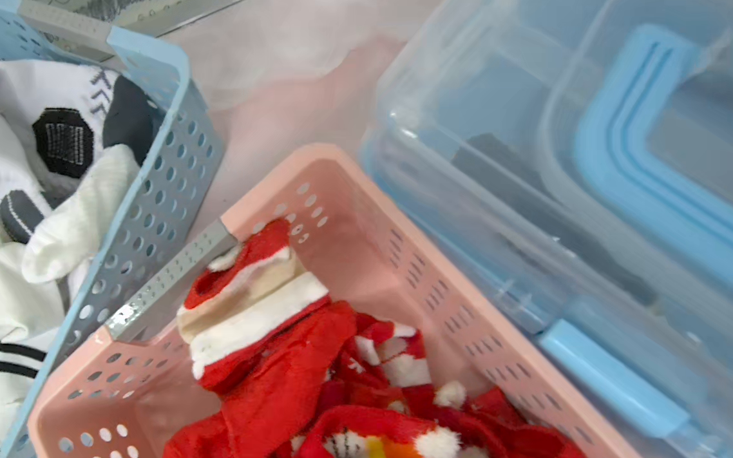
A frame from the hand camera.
Operator: How far from the camera would you say the pink basket at 111,411 is? In inches, please.
Robot: 9.2 inches
Operator: how far away is point 663,56 from the camera in this shot
In inches, please.
Robot: 6.5 inches
Operator: Relative to the camera, is point 286,200 nearer than the blue lid at 658,170? Write 1 for yes and 0 for no.
Robot: 0
Operator: How far off is point 634,245 from whoever took this picture? In inches, please.
Robot: 6.1 inches
Operator: does the camera sit more than 4 inches from point 522,358
Write 1 for yes and 0 for no.
Robot: 1
Operator: Measured from the camera, is point 197,374 farther than point 56,42? Write 1 for yes and 0 for no.
Robot: 0
Operator: In this picture, how far from the camera is point 500,25? In inches, please.
Robot: 7.4 inches
Operator: If you stretched a string from point 663,56 straight to the blue lid at 658,170, how long would it be? In inches, please.
Robot: 1.4 inches
